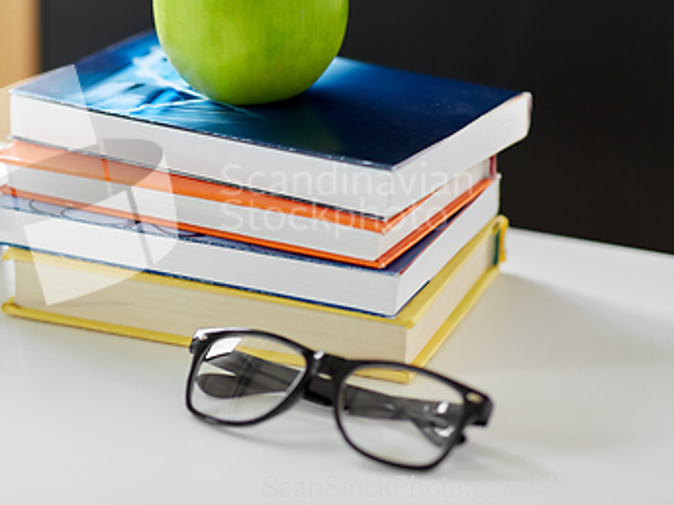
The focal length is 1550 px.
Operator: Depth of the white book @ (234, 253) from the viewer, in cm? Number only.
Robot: 66.7
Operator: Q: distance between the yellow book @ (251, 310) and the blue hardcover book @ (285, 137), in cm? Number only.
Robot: 7.8
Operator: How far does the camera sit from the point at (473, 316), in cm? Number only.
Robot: 72.1
